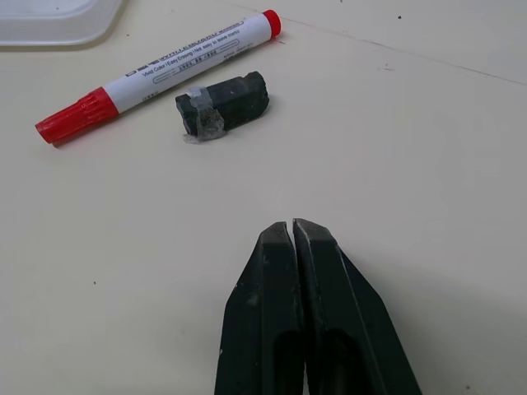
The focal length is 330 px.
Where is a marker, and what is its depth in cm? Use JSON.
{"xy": [103, 104], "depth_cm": 14.2}
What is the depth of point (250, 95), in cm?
13.8
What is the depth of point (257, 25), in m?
0.166
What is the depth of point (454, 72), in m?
0.165
